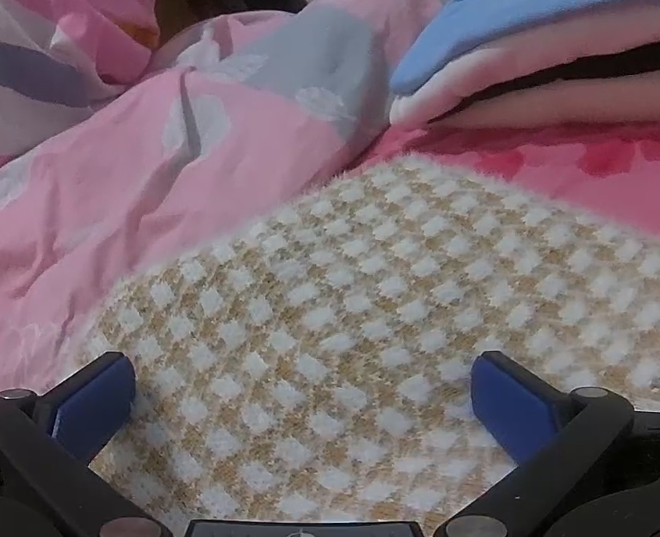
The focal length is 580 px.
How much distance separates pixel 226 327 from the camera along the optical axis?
154mm

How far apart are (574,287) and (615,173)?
208mm

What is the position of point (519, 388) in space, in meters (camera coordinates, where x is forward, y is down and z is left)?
(0.112, 0.024, -0.038)

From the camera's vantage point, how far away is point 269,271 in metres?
0.168

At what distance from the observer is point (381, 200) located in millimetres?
191

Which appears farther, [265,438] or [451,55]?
[451,55]

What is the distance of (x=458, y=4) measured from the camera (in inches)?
17.62

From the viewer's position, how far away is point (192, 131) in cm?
52.6

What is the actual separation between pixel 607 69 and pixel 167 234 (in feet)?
1.126

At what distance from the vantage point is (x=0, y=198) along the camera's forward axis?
0.518 meters

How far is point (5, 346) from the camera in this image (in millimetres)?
405

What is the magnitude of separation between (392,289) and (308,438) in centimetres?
4.9

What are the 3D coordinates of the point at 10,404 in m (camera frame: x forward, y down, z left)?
(0.090, 0.025, 0.055)

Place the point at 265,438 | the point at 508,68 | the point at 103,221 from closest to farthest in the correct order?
the point at 265,438 < the point at 508,68 < the point at 103,221

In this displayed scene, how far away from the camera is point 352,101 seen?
51.5 centimetres

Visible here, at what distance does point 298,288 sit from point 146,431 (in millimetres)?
57

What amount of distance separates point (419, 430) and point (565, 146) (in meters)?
0.302

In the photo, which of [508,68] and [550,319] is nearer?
[550,319]

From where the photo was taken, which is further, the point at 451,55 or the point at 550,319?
the point at 451,55

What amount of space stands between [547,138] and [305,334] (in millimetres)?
311

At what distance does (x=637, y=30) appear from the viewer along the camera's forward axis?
0.901 ft

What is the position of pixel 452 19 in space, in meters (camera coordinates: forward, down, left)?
(0.426, -0.195, -0.099)

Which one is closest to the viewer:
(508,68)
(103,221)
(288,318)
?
(288,318)
